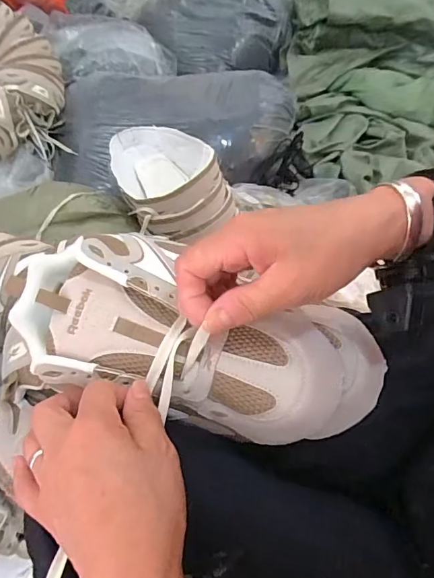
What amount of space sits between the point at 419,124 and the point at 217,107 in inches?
21.41

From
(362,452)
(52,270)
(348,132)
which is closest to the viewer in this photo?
(362,452)

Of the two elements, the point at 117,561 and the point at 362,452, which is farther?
the point at 362,452

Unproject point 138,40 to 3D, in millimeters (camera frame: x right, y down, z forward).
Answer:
(-210, -653, 1150)

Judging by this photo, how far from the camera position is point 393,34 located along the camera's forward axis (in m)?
1.29

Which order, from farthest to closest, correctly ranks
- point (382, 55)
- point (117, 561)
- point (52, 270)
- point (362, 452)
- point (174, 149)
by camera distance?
point (382, 55), point (174, 149), point (52, 270), point (362, 452), point (117, 561)

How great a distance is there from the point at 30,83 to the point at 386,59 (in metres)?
1.01

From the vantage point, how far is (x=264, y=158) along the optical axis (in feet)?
3.22

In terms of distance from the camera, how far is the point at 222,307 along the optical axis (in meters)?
0.26

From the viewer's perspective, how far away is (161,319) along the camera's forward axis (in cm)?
30.1

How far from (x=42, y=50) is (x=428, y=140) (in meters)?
0.95

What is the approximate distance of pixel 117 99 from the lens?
97.8cm

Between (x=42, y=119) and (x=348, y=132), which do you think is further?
(x=348, y=132)

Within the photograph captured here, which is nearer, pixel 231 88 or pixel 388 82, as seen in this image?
pixel 231 88

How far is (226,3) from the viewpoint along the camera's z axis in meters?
1.24

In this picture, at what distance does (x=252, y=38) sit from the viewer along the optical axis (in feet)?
4.14

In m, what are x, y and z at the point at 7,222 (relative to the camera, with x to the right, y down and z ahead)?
(-0.354, -0.111, 0.709)

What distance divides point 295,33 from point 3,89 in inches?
34.74

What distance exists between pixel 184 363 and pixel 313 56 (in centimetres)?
129.5

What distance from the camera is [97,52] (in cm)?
110.0

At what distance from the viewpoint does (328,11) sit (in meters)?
1.25

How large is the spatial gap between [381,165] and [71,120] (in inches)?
28.19

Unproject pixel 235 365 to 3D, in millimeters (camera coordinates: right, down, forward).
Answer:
(11, 50, 285)
